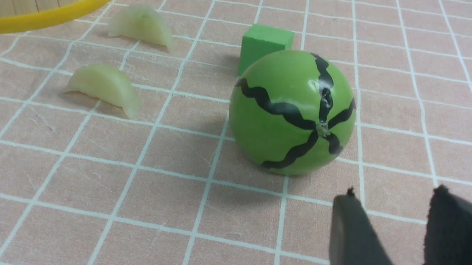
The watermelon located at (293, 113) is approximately 7.6 cm in width.
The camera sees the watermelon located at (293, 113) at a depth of 23.8 cm.
